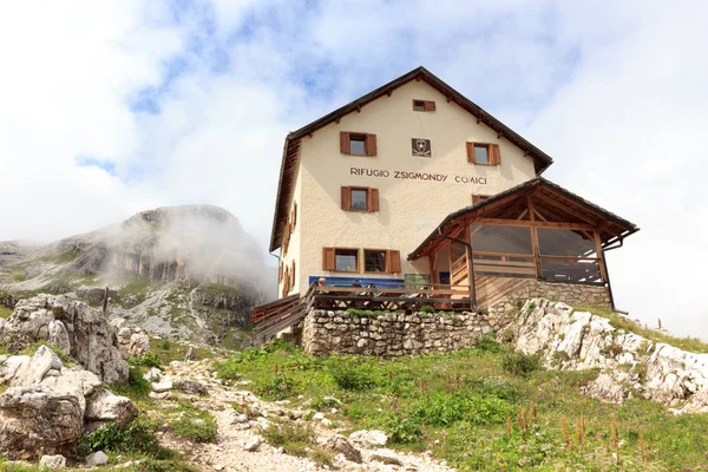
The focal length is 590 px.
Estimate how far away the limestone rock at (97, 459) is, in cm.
800.0
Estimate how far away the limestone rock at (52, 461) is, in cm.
755.9
